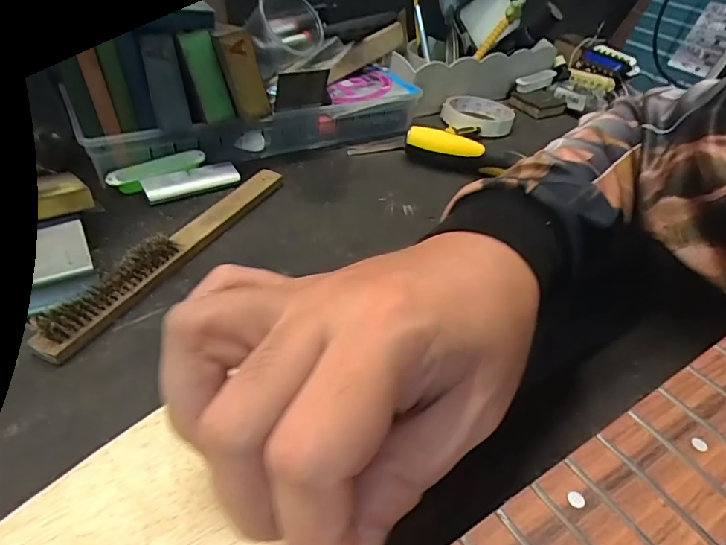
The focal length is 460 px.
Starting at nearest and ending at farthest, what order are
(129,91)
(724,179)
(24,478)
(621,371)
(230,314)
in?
1. (230,314)
2. (24,478)
3. (724,179)
4. (621,371)
5. (129,91)

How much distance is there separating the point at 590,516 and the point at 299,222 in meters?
0.285

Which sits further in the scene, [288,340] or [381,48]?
[381,48]

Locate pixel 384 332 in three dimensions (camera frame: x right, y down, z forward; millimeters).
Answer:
(6, 17, 133)

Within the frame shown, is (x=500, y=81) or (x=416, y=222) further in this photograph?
(x=500, y=81)

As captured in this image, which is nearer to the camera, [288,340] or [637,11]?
[288,340]

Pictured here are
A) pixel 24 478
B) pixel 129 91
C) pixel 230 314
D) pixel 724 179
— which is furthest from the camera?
pixel 129 91

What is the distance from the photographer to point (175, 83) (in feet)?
1.194

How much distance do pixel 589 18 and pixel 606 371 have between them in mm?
734

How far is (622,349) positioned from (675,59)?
0.555 m

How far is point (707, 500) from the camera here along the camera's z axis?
172 millimetres

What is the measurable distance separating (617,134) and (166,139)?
34.8 cm

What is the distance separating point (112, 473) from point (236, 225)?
0.733ft

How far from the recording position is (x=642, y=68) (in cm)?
64.6

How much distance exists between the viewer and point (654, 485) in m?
0.175

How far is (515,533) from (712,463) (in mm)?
91

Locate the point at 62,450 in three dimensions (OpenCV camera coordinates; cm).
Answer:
(-14.7, 8.7, 22.4)

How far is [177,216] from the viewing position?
0.374 meters

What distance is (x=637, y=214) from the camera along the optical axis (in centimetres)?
29.2

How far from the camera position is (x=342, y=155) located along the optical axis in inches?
18.99

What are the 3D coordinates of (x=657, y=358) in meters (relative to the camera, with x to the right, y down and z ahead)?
(0.198, 0.058, 0.307)

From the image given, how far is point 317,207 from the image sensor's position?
400 millimetres

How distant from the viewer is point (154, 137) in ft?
1.252
